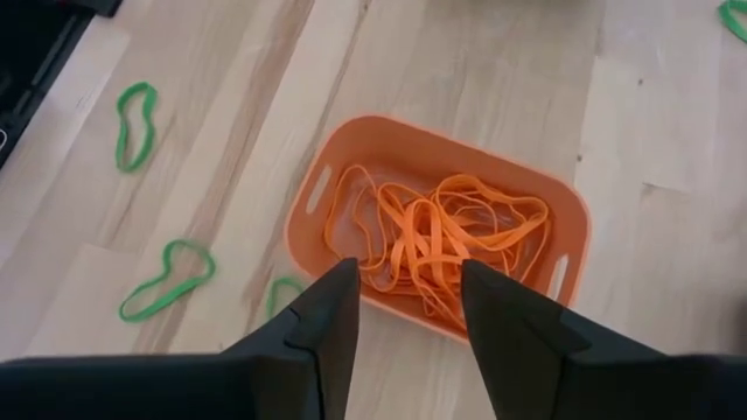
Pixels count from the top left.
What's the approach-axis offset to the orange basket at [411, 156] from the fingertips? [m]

0.144

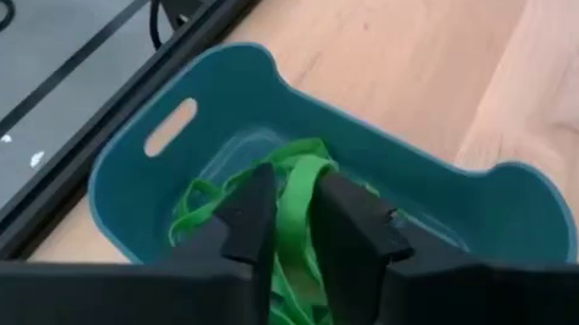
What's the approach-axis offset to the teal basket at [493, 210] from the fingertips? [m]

0.030

